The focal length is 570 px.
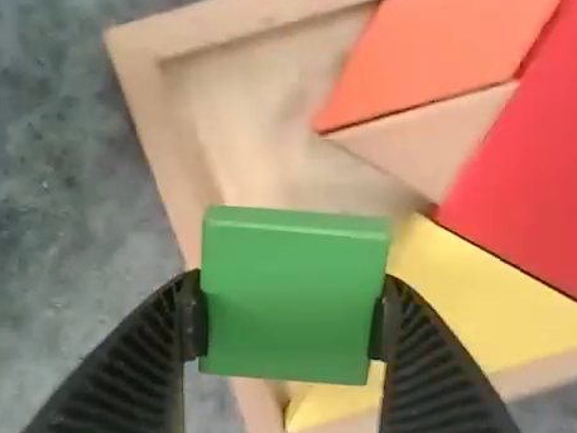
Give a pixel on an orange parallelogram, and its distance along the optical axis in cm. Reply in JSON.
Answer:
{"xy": [450, 33], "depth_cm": 13.1}

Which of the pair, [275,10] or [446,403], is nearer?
[446,403]

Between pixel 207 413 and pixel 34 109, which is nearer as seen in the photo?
pixel 34 109

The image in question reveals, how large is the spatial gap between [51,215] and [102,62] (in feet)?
0.139

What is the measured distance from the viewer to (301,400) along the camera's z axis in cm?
16.4

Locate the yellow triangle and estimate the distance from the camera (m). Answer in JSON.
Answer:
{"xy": [476, 303], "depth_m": 0.155}

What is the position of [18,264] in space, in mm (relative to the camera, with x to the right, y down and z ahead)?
(-72, 13, 154)

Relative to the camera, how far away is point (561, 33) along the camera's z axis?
0.133 m

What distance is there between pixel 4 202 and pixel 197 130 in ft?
0.173

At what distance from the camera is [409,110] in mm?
136

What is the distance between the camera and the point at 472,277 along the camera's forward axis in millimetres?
152

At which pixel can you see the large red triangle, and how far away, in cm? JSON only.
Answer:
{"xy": [558, 189], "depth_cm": 14.4}

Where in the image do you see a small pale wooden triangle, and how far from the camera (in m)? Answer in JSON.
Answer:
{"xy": [424, 140], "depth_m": 0.138}

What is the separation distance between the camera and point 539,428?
184mm

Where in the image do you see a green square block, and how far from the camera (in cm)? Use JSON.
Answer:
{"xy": [292, 293], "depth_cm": 11.8}

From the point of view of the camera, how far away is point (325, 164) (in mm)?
146

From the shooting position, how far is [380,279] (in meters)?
0.117

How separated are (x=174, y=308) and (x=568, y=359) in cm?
11.4

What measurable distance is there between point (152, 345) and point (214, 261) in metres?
0.023

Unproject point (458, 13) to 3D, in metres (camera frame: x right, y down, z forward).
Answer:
(0.039, -0.046, 0.130)

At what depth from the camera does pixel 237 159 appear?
0.475 ft
